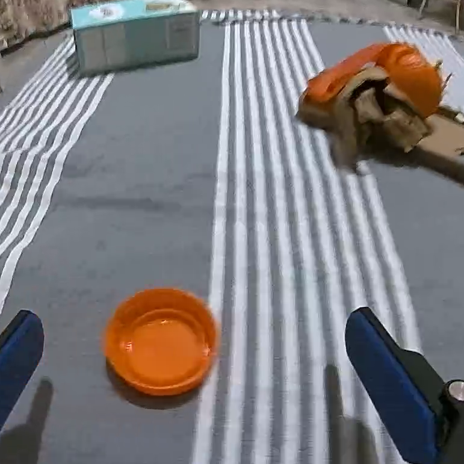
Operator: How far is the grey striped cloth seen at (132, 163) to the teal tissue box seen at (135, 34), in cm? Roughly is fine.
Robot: 14 centimeters
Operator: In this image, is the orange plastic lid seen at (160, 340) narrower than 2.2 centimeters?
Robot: nope
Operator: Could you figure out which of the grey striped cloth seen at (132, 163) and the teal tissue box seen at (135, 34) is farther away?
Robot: the teal tissue box
